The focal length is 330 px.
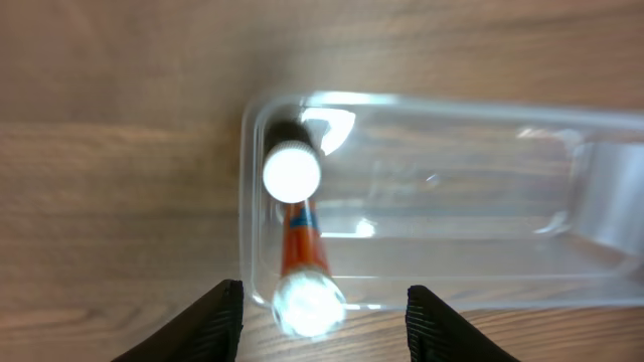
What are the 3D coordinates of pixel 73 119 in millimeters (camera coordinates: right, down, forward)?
(-195, -49, 251)

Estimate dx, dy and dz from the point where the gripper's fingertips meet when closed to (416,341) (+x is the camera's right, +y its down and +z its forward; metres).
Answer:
(0.025, 0.009, -0.009)

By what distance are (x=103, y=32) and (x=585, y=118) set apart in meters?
0.42

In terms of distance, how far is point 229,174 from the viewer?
10.87 inches

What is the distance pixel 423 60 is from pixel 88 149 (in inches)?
11.12

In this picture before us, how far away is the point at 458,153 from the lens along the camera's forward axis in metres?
0.30

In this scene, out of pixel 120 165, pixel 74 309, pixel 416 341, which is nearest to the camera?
pixel 416 341

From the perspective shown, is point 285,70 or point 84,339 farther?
point 84,339

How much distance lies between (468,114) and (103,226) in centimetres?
33.0

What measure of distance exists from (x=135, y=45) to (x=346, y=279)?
264 millimetres

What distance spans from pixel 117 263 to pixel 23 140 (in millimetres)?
120

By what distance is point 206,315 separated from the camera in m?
0.07

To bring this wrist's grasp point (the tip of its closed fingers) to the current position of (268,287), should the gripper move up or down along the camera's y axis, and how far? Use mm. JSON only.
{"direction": "down", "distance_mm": 64}

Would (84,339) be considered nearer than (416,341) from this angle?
No

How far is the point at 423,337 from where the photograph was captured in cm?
8.1

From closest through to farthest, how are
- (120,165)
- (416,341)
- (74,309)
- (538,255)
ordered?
(416,341), (120,165), (74,309), (538,255)

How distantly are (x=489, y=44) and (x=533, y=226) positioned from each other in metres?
0.18

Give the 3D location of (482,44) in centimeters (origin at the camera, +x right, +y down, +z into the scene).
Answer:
(13.6, -11.8, 27.9)

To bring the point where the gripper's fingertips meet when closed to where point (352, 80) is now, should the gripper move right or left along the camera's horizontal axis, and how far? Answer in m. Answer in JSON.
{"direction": "right", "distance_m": 0.024}

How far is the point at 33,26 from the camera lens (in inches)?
9.25

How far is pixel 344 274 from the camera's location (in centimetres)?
31.0

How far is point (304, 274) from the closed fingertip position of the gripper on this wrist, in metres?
0.06

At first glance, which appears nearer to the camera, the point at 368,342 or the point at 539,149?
the point at 539,149

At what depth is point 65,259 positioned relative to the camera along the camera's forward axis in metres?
0.27

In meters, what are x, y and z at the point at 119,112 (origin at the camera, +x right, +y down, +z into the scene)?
(-0.161, -0.055, 0.254)

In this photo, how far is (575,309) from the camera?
35.6 centimetres

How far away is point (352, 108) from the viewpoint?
27.7 cm
